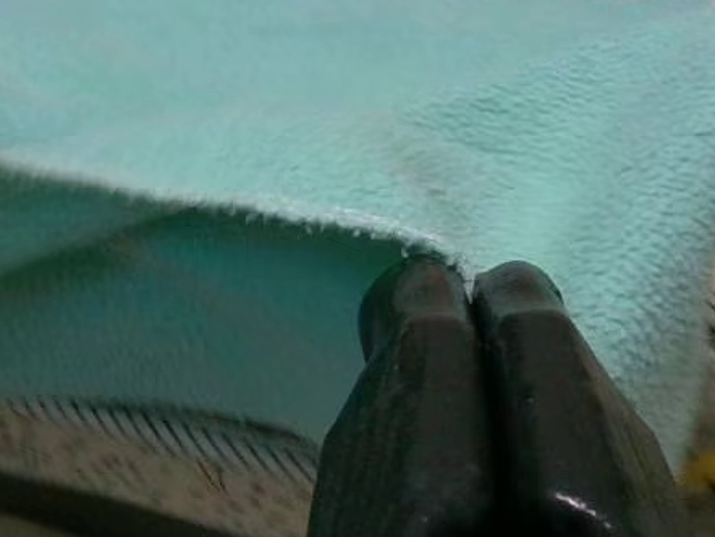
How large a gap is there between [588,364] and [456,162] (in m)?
0.082

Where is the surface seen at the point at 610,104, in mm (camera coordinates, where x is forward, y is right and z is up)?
(162, 64, 42)

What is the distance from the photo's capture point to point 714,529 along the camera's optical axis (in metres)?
0.161

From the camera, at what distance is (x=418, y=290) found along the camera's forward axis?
0.277 feet

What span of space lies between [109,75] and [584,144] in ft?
0.497

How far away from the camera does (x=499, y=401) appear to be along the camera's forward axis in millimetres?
67

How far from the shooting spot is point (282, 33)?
0.756ft

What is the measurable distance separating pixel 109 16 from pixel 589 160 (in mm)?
186

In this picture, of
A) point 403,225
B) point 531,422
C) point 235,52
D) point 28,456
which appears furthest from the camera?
point 28,456

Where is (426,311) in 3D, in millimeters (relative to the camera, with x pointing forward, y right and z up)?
(77, 8, -5)

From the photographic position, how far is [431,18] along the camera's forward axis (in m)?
0.232

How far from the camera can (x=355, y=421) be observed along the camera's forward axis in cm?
6.6

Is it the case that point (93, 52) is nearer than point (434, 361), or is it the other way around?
point (434, 361)

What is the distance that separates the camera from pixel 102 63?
0.222m

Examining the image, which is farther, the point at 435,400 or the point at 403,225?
the point at 403,225

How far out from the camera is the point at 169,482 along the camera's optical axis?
29.7cm

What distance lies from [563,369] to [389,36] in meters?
0.183

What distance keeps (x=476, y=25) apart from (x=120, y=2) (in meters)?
0.133

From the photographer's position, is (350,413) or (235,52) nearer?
(350,413)

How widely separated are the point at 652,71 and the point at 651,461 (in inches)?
5.70

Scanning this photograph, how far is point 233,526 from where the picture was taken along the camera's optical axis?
12.21 inches

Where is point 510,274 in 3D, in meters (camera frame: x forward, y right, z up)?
(0.088, 0.021, -0.001)

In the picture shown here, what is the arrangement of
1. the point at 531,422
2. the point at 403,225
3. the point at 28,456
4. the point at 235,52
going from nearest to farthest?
the point at 531,422
the point at 403,225
the point at 235,52
the point at 28,456
